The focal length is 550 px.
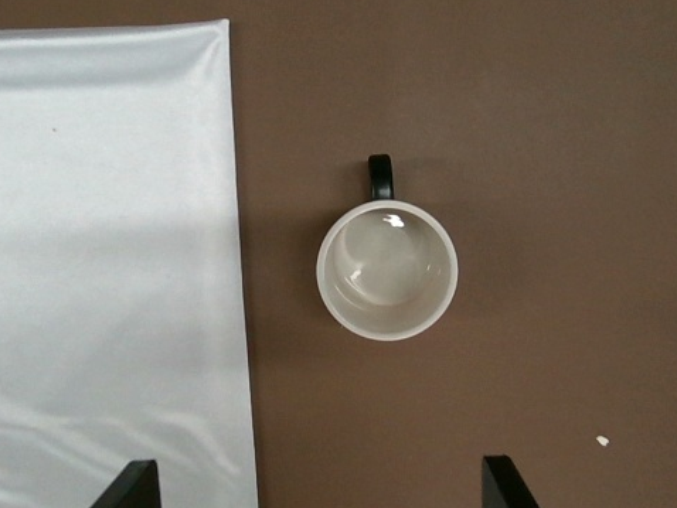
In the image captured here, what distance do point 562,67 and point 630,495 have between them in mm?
369

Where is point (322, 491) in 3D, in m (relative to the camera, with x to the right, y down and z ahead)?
(-0.014, 0.212, 0.482)

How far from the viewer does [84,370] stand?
480mm

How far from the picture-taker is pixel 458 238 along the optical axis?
1.464 feet

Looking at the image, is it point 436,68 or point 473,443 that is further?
point 473,443

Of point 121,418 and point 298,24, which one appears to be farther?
point 121,418

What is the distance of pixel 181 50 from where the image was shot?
0.441 metres

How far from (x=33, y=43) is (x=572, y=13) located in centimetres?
42.6

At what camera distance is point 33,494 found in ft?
1.633

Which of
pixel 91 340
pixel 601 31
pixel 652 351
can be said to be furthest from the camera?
pixel 91 340

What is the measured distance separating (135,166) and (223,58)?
0.113 meters

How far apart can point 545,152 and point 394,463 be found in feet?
0.959

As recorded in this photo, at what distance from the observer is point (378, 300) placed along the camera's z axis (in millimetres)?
453

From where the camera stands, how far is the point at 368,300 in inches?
17.85

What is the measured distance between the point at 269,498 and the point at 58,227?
29.7 centimetres

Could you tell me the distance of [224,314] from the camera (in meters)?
0.466

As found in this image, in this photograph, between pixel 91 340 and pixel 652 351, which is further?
pixel 91 340

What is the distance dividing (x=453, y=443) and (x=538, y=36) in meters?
0.342

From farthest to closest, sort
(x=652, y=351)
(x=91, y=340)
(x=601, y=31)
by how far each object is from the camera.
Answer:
(x=91, y=340)
(x=652, y=351)
(x=601, y=31)

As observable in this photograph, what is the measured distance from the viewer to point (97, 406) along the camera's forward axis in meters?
0.483

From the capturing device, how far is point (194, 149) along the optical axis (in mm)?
450

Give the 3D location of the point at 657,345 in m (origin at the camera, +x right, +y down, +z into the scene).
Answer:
(0.267, 0.077, 0.444)

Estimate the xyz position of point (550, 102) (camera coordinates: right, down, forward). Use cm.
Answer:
(16.7, -11.9, 42.7)
